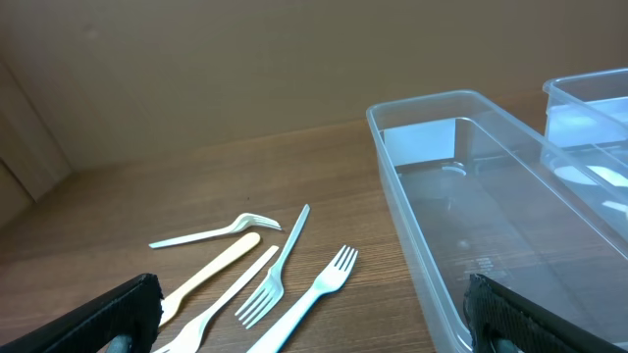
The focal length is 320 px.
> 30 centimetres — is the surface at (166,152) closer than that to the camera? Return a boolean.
False
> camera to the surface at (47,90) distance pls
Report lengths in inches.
22.4 inches
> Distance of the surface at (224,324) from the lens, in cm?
28.4 centimetres
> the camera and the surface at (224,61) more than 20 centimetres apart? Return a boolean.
True
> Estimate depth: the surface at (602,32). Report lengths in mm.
531 millimetres
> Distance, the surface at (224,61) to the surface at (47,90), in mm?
330 millimetres
